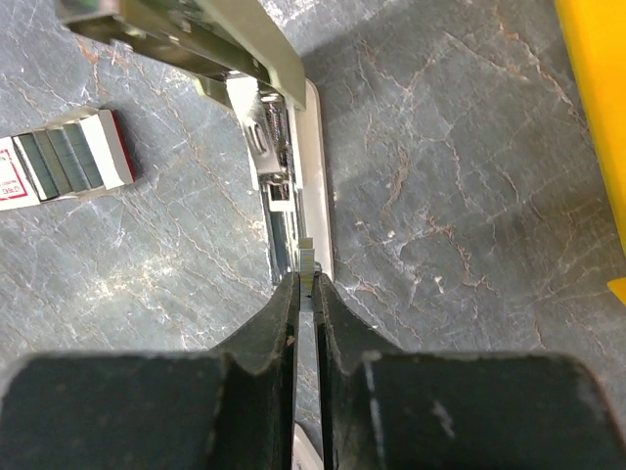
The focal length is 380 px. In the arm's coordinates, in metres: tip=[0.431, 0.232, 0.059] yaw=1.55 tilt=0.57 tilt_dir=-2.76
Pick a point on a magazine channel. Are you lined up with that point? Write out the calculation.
Magazine channel: at (278, 211)
Going straight down, the gripper lands at: (326, 243)
Offset right in the image ~ -0.016 m
Offset up in the image ~ 0.022 m
Image right, in the arm's axes = (cos(yaw), sin(yaw)) = (cos(1.55), sin(1.55)) = (0.021, 1.000)
Image up, in the arm's axes = (-sin(yaw), cos(yaw)) = (-1.000, 0.021)
Move = offset right * image right + offset up * image up = -0.016 * (0.021, 1.000) + 0.022 * (-1.000, 0.021) = (-0.022, -0.016) m
Target = tip + move = (0.431, 0.232) + (-0.022, -0.016) = (0.409, 0.216) m
Distance to move = sqrt((-0.022)**2 + (-0.016)**2) = 0.027 m
Lined up (within 0.02 m)? 0.027 >= 0.02, so no
